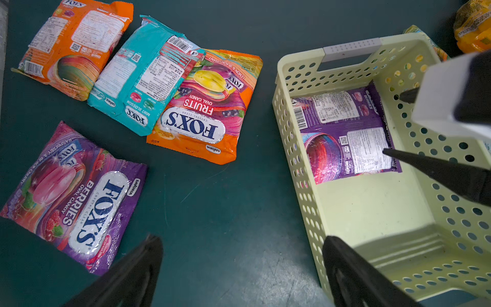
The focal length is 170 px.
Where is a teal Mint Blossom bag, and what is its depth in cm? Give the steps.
Position in the image: (138, 79)
Edges: (115, 120), (176, 31)
Apparent size = √((176 - 115)² + (120 - 31)²) = 108 px
Physical size ≈ 16.2 cm
Depth = focal length · physical size / apparent size = 170 · 16.2 / 108 = 25.5 cm
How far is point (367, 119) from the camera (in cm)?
25.5
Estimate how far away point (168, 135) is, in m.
0.257
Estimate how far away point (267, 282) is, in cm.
22.9
